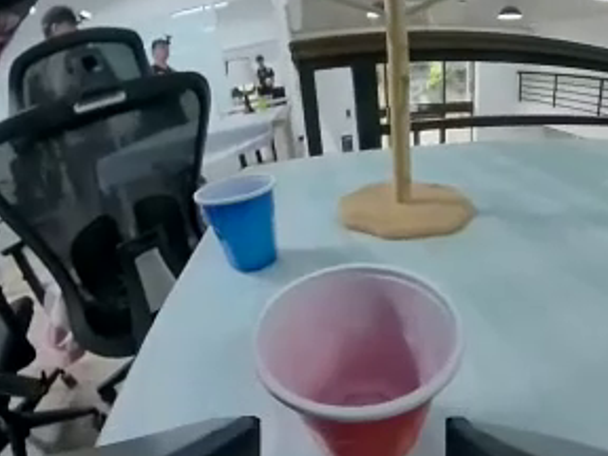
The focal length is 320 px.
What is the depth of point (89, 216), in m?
0.602
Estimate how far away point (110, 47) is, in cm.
46.7
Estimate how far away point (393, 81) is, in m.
0.306
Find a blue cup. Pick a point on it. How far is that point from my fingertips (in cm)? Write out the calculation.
Where the fingertips would meet: at (328, 413), depth ≈ 10.7 cm
Blue cup: at (237, 205), depth ≈ 26.2 cm
Forward = object depth − fingertip depth = 26.2 − 10.7 = 15.5 cm
Right of the fingertips ≈ -8.8 cm
Down from the fingertips ≈ -10.3 cm
Straight-line distance = √(forward² + right² + down²) = √(15.5² + (-8.8)² + (-10.3)²) = 20.6 cm
